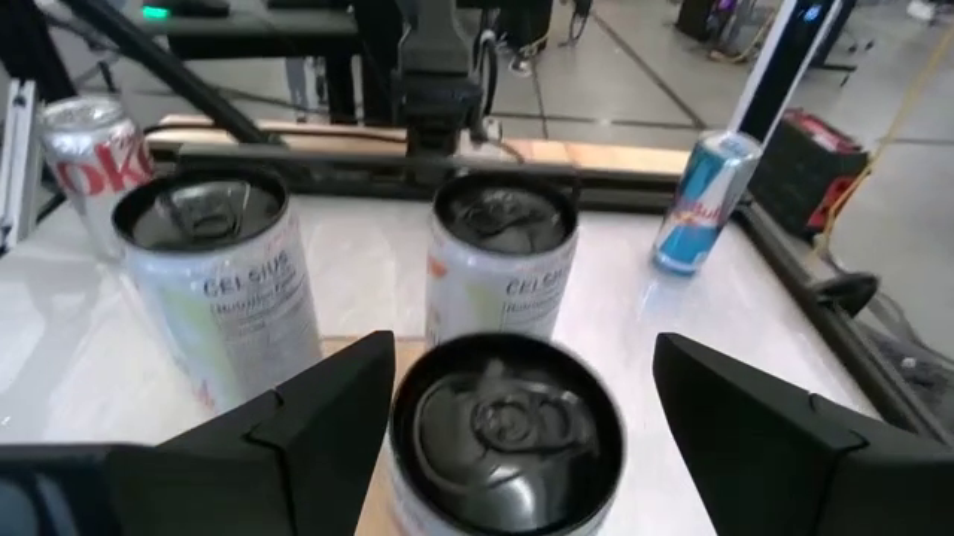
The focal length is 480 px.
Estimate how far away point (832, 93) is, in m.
3.443
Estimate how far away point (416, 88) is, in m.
0.461
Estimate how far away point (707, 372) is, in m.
0.085
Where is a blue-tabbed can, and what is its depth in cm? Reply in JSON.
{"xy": [726, 151], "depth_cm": 41.3}
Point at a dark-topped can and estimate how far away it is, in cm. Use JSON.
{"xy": [504, 216], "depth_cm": 18.0}
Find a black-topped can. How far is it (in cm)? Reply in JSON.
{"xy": [206, 224], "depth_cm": 15.9}
